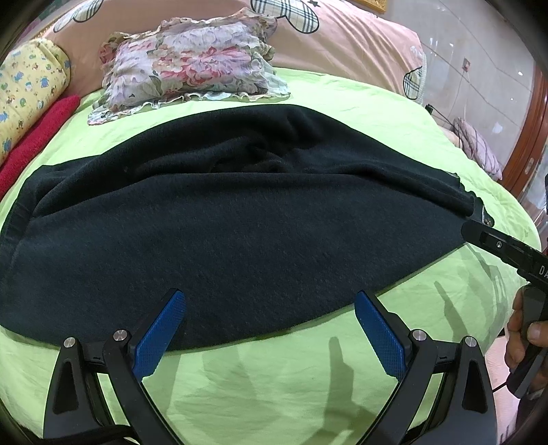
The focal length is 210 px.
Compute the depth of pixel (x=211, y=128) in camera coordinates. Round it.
19 cm
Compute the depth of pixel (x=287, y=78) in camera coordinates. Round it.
45 cm
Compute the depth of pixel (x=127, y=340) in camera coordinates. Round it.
6 cm
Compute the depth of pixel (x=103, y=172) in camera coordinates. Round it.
16 cm
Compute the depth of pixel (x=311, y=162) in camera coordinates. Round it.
24 cm
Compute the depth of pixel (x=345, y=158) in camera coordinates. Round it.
24 cm
